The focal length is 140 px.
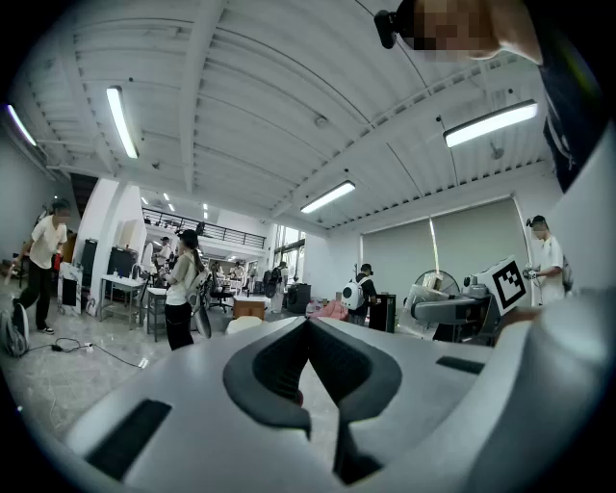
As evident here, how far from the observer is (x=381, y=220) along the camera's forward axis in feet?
10.88

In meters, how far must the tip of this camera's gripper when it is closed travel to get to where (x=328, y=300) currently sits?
4.41

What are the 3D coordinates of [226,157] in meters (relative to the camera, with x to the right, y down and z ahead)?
(-1.260, -1.388, 1.884)

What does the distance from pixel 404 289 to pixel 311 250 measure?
3196 mm

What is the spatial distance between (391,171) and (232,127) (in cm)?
238.8

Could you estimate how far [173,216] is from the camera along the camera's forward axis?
4.49 metres

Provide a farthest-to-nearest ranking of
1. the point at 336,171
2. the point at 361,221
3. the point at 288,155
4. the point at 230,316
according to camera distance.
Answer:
the point at 361,221 → the point at 230,316 → the point at 336,171 → the point at 288,155

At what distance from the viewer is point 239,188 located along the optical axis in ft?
8.92

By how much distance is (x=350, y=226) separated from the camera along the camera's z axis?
4.01 meters

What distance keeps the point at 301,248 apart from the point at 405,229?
11.213ft

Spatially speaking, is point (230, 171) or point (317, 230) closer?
point (230, 171)

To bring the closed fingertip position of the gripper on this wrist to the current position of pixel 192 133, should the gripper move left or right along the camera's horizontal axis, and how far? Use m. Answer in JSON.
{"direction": "left", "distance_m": 1.522}

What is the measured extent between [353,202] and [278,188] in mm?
1628

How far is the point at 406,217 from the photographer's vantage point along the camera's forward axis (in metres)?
2.84

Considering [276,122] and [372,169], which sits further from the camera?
[372,169]

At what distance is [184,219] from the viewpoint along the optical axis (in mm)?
4691

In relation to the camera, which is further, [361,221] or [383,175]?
[361,221]

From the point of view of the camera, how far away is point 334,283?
13.634 feet

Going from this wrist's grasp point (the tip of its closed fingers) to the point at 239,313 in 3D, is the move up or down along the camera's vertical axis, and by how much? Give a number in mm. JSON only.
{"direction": "down", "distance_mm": 1273}

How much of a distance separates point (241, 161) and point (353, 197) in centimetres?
221.4

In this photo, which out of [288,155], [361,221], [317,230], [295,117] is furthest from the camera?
[317,230]

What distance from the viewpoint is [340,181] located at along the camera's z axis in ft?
7.87

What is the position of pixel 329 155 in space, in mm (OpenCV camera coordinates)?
(312, -1302, 1869)

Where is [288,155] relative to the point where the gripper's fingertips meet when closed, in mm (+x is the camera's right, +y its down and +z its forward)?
(-292, -1380, 1797)

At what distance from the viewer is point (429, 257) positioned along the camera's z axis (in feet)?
8.26

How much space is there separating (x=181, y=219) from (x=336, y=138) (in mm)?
6192

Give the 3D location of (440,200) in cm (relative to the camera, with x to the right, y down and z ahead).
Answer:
(265.2, -91.7, 224.6)
